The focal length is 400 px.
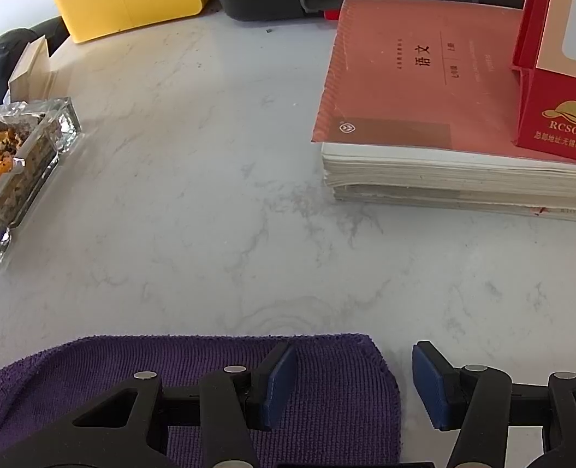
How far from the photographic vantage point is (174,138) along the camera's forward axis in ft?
0.86

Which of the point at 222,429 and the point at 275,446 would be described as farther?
the point at 275,446

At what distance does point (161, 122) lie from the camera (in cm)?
27.6

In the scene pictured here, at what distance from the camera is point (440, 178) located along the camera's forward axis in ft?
0.58

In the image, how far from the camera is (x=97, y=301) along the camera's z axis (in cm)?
20.3

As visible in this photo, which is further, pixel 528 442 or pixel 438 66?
pixel 438 66

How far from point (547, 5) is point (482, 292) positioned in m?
0.13

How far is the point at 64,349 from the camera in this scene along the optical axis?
183 millimetres

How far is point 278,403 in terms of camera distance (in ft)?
0.33

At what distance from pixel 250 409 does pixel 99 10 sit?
1.487 feet

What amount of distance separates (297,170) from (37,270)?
0.17 meters

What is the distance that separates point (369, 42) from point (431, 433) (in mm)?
219

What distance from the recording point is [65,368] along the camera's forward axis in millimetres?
178

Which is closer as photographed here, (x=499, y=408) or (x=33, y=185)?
(x=499, y=408)

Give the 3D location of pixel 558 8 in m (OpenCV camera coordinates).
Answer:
(0.102, -0.093, 0.118)

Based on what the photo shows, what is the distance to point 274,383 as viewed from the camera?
0.10 m

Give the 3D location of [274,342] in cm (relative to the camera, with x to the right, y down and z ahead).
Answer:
(-0.6, 4.5, 16.8)

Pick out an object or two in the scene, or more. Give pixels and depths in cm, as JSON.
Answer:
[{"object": "marble table", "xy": [238, 226], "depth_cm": 21.2}]
